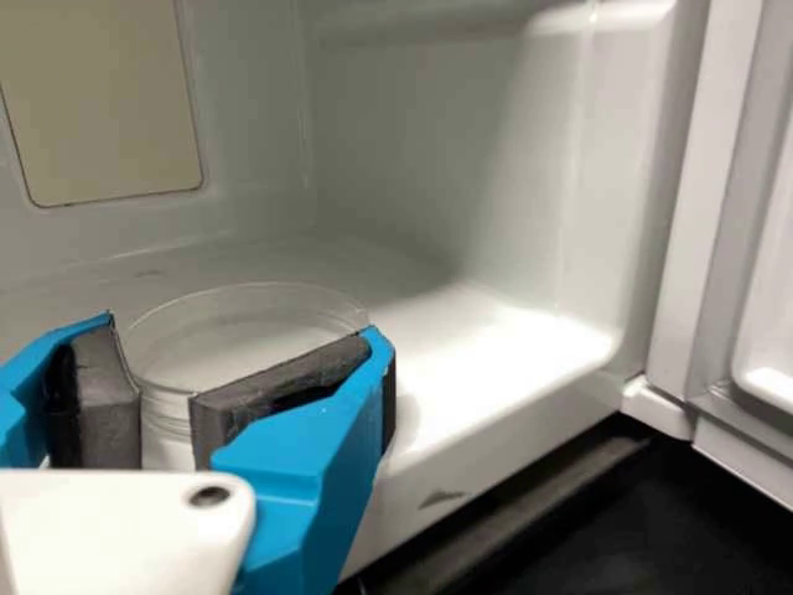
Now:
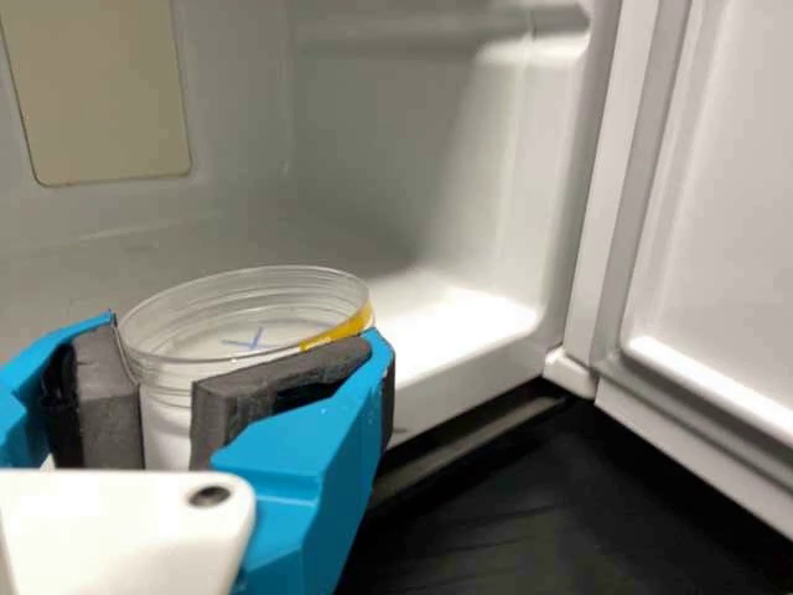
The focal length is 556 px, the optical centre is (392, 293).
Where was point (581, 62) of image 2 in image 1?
[668, 19]
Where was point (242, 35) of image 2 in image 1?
[252, 34]
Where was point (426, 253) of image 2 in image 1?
[471, 268]
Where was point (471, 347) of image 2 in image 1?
[536, 384]
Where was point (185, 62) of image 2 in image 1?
[191, 66]
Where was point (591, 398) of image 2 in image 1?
[687, 440]
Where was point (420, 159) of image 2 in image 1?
[459, 158]
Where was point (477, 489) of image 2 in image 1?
[549, 559]
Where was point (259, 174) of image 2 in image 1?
[276, 186]
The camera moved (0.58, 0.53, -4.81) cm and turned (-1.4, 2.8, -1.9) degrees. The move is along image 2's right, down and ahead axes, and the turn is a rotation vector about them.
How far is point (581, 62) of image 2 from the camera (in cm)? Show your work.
In image 1: (668, 19)
Lens distortion: small
Without the rotation = (668, 19) rotated by (1.4, -2.8, 1.9) degrees = (647, 17)
Shift in x = 647 - 581 = 66 px
Pixels from centre = 647 - 392 = 255 px
Depth = (focal length · move right - pixels from centre · move ahead) / shift = (556 · 0.58 - 255 · (-4.81)) / 66 = (322.48 - (-1226.55)) / 66 = 1549.03 / 66 = 23.5 cm
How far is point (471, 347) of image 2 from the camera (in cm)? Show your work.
In image 1: (536, 384)
Lens distortion: small
Without the rotation = (536, 384) rotated by (1.4, -2.8, 1.9) degrees = (504, 373)
Shift in x = 504 - 471 = 33 px
Pixels from centre = 504 - 392 = 112 px
Depth = (focal length · move right - pixels from centre · move ahead) / shift = (556 · 0.58 - 112 · (-4.81)) / 33 = (322.48 - (-538.72)) / 33 = 861.2 / 33 = 26.1 cm
